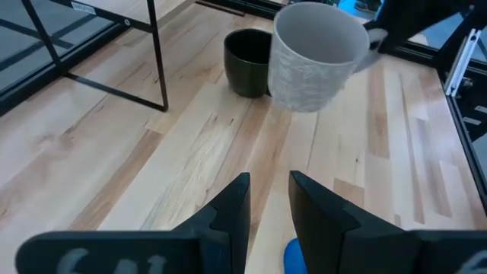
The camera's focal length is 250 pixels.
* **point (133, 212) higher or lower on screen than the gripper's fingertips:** lower
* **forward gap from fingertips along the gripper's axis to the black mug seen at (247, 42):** 39 centimeters
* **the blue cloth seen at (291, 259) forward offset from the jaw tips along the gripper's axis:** 13 centimeters
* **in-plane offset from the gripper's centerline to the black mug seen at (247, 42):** 1 centimeter left / 7 centimeters up
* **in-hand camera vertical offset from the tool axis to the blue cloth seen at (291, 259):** 17 centimeters down
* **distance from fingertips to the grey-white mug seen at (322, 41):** 26 centimeters
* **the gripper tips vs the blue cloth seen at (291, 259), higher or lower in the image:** higher
